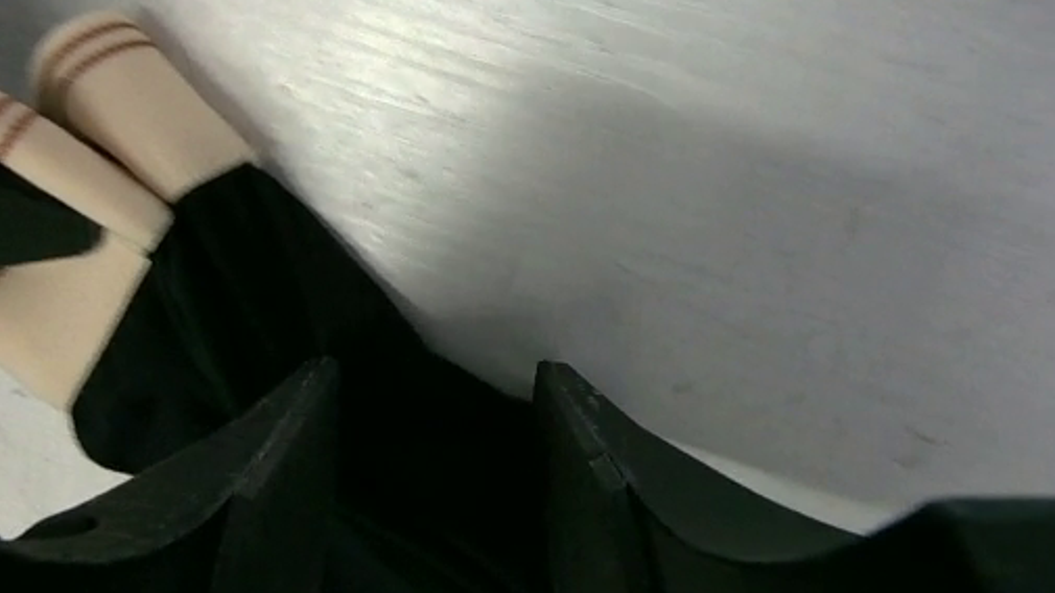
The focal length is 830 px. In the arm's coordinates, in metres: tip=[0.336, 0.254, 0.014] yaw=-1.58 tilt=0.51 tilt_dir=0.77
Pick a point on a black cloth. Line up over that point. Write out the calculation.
Black cloth: pixel (297, 324)
Where the gripper would land: (428, 352)
Error right in the picture ≈ -0.023 m
Error up in the picture ≈ 0.004 m
Picture right, in the arm's axes = (cos(yaw), sin(yaw)) = (cos(-1.58), sin(-1.58)) = (-0.009, -1.000)
Picture up, in the arm's axes = (-sin(yaw), cos(yaw)) = (1.000, -0.009)
Move = error right · picture right + error up · picture up = -0.023 · (-0.009, -1.000) + 0.004 · (1.000, -0.009) = (0.004, 0.023) m
New position = tip + move = (0.336, 0.254) + (0.004, 0.023) = (0.340, 0.277) m
Length of the move = √(0.004² + 0.023²) = 0.023 m
Lined up before the move (within 0.02 m)? 0.023 ≥ 0.02, so no
